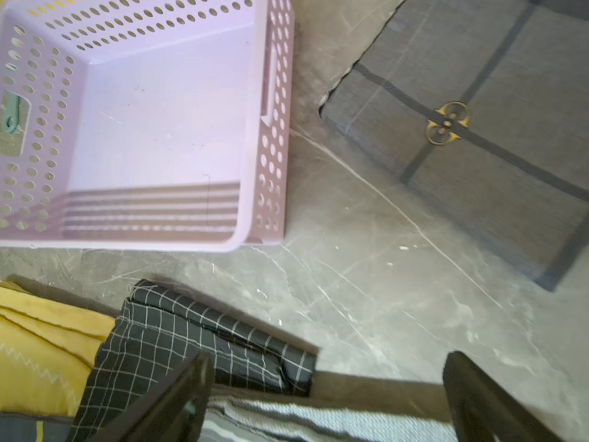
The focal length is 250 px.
Q1. How far ahead, along the approach direction, is the dark pillowcase at (497, 134) from the gripper fingers (metres)?
A1. Approx. 0.150 meters.

Q2. distance left right from fingers to the dark pillowcase at (497, 134) (metres)?
A2. Right by 0.144 meters.

Q3. in gripper-cam coordinates, is the dark pillowcase at (497, 134) an up move or a down move?
A3. Up.

